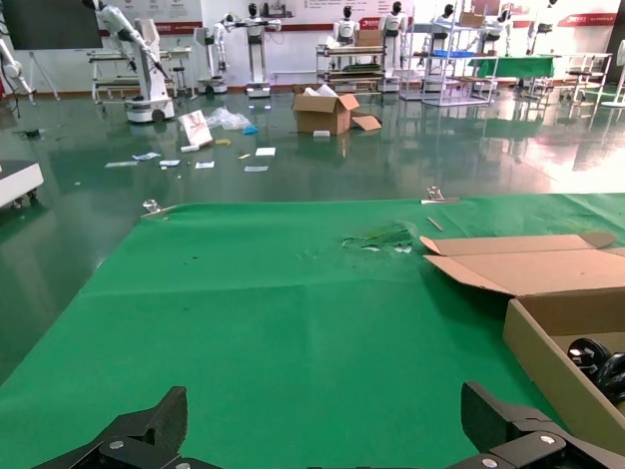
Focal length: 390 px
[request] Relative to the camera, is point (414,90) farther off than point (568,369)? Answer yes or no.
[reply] Yes.
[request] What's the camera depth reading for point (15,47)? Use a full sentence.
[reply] Point (15,47) has a depth from the camera of 13.3 feet.
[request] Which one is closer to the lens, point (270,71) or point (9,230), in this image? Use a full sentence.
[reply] For point (270,71) versus point (9,230), closer to the camera is point (9,230).
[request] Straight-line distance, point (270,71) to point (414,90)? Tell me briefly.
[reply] Straight-line distance, point (270,71) to point (414,90): 6.8 feet.
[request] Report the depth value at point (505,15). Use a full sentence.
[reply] Measured from the camera, point (505,15) is 15.3 feet away.
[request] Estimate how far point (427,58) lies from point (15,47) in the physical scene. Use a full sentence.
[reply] The distance of point (15,47) from point (427,58) is about 15.5 feet.
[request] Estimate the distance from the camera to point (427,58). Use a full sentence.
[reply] Point (427,58) is at a depth of 16.5 feet.
